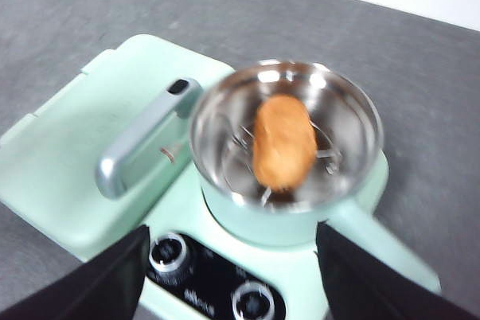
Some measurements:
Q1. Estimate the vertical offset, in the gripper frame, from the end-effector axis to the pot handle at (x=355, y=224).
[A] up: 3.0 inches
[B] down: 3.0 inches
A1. B

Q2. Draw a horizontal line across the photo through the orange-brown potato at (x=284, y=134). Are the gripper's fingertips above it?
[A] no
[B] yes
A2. A

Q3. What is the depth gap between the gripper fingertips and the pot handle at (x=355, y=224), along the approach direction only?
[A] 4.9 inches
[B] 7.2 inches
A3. A

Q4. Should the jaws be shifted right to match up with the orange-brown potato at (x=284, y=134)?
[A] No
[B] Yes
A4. B

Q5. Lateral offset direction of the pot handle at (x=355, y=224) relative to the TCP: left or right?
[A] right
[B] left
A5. A

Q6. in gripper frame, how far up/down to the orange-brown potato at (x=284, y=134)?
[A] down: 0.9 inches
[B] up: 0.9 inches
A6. A

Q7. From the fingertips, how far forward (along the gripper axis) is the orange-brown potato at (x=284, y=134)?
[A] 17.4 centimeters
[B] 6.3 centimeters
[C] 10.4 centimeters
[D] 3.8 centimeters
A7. A

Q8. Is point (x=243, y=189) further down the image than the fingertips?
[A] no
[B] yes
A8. A

